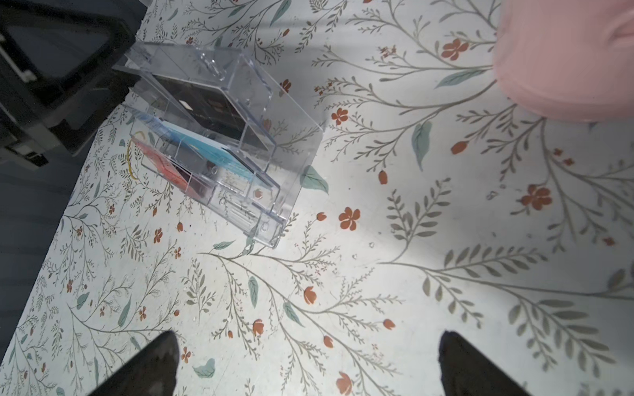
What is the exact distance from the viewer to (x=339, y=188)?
8.08 inches

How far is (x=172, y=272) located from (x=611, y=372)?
1.057ft

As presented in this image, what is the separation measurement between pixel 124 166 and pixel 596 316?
48.9cm

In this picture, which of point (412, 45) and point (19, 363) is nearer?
point (412, 45)

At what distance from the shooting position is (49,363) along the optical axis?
35.7cm

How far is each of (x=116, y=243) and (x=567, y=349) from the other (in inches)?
17.30

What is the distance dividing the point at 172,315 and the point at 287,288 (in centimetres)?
13.9

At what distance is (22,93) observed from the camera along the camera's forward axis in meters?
0.132

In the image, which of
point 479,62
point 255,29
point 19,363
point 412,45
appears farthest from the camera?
point 19,363

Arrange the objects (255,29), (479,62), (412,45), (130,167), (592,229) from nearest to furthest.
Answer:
(592,229) < (479,62) < (412,45) < (255,29) < (130,167)

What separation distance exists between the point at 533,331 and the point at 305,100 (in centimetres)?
21.6

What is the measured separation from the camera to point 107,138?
0.427 meters

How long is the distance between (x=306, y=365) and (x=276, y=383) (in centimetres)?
2.9

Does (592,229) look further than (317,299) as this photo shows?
No

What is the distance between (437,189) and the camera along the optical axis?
0.172 meters

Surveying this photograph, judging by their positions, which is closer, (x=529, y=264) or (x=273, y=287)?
(x=529, y=264)

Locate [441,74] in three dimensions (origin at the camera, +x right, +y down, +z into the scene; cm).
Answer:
(8.7, -8.1, 18.7)

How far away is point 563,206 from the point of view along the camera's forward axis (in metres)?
0.141

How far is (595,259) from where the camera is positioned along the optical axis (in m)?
0.131

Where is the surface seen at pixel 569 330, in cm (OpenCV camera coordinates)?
(12.0, 5.9, 13.0)

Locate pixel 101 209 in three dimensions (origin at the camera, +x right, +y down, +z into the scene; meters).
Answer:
(-0.319, 0.016, 0.384)

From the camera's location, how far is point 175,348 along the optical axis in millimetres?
88

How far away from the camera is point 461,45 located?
184mm
